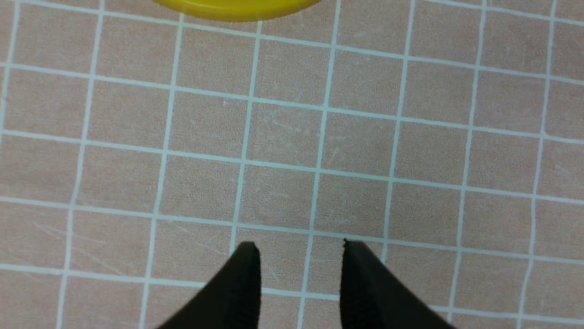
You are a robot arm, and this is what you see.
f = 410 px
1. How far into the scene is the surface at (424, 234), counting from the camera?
Around 0.264 meters
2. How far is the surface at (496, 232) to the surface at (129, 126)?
Around 0.240 meters
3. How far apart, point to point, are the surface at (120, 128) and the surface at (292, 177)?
Around 0.107 meters
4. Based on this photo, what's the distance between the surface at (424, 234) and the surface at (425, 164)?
Around 0.045 meters
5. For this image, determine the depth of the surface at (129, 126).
Around 0.246 meters
